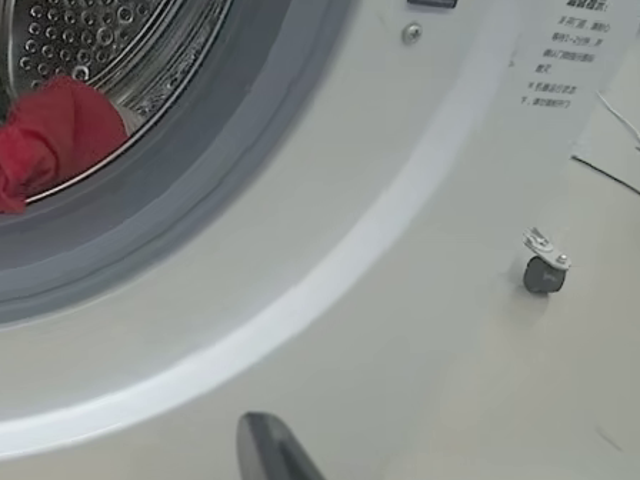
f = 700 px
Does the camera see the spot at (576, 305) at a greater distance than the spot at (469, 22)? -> Yes
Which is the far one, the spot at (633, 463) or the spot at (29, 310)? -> The spot at (633, 463)
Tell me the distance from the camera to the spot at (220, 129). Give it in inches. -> 11.6 in
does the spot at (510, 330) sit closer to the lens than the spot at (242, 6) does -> No
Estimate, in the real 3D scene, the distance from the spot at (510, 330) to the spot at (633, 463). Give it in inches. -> 9.3 in
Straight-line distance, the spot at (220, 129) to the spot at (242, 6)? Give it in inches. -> 1.9 in
